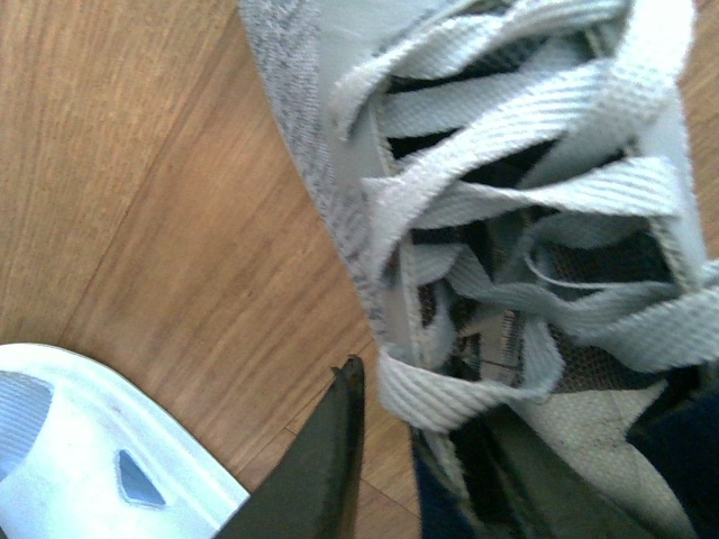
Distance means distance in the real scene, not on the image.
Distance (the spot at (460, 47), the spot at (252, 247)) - 12 centimetres.
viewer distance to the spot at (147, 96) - 15 centimetres.
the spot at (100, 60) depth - 15 centimetres.
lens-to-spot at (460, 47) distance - 7 centimetres.
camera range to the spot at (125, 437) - 19 centimetres.
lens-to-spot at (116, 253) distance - 18 centimetres.
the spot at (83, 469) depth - 18 centimetres.
